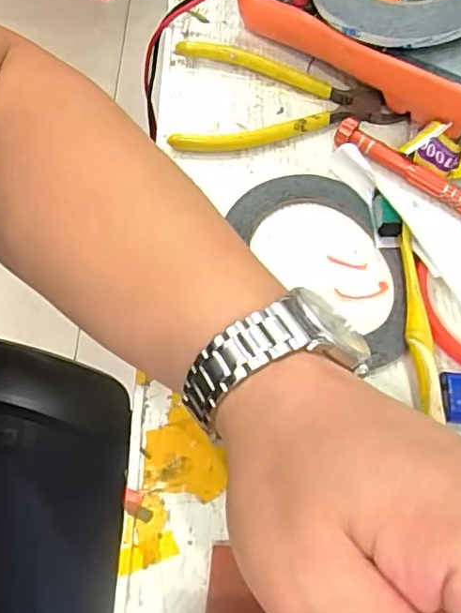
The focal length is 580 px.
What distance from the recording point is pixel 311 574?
152mm

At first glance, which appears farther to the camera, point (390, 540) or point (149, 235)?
point (149, 235)

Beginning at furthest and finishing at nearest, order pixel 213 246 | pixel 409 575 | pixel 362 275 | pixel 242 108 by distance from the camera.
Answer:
pixel 242 108, pixel 362 275, pixel 213 246, pixel 409 575

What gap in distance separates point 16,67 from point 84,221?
0.328 ft

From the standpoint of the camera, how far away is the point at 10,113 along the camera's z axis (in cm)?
27.1

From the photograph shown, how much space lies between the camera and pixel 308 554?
15.4 centimetres

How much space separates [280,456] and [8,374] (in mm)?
277

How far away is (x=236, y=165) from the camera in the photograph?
1.130 ft

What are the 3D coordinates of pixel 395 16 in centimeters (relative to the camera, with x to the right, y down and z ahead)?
(9.6, -16.9, 32.4)

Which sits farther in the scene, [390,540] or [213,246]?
[213,246]

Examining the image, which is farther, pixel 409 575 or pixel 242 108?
pixel 242 108

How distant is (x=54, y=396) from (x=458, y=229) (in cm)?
28.3

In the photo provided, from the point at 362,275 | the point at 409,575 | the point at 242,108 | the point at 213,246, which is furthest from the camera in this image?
the point at 242,108

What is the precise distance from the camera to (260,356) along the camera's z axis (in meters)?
0.20

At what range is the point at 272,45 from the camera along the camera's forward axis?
38.7 cm

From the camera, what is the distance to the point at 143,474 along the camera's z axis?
0.875 feet

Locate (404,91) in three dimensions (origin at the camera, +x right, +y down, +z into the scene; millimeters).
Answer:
(105, -130, 340)

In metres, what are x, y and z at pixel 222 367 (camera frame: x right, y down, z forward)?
(-0.003, 0.021, 0.204)

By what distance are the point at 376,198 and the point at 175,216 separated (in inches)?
5.34

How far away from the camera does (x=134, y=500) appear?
0.860ft

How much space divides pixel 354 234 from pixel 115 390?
20.9 centimetres

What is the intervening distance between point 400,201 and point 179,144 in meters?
0.13

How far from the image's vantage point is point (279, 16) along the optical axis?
36.5 centimetres
